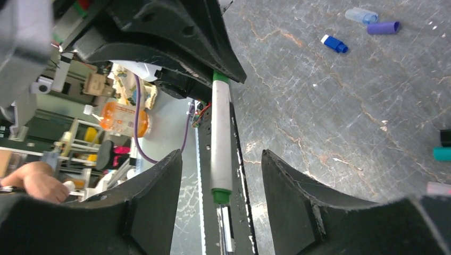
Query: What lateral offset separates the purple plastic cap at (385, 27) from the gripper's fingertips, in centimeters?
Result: 18.4 cm to the right
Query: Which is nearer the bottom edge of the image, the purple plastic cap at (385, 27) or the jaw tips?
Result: the jaw tips
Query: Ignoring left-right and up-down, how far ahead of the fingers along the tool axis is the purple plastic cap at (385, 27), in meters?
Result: roughly 0.170 m
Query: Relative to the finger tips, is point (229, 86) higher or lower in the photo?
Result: higher
